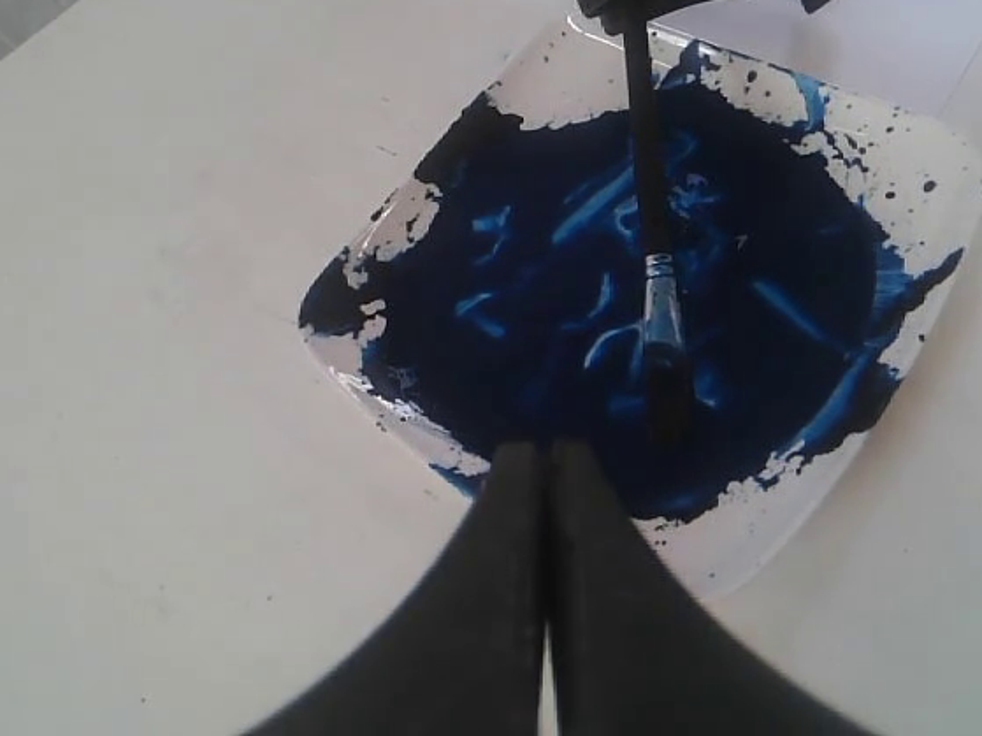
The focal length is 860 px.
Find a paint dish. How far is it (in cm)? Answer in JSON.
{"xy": [476, 315], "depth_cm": 38.7}
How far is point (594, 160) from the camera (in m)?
0.42
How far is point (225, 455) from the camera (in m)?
0.39
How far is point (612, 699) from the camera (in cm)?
6.3
